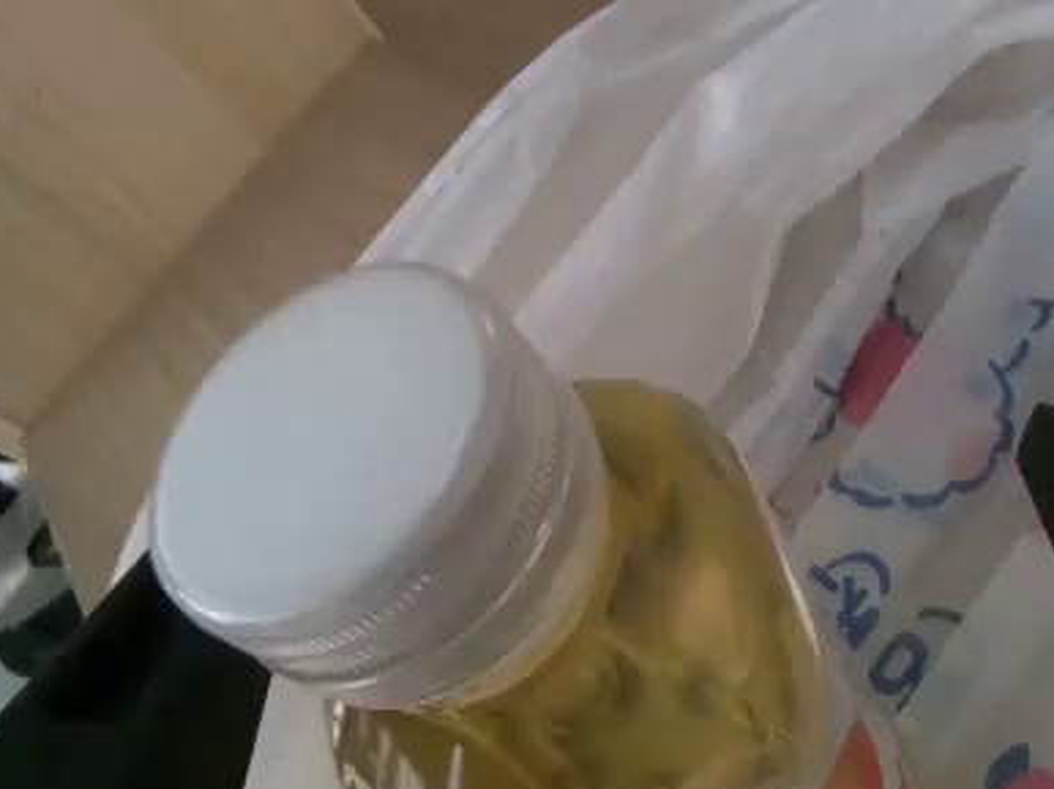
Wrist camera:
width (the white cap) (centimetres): 3.3
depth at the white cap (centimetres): 6.8
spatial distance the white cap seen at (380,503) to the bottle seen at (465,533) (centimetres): 0.7
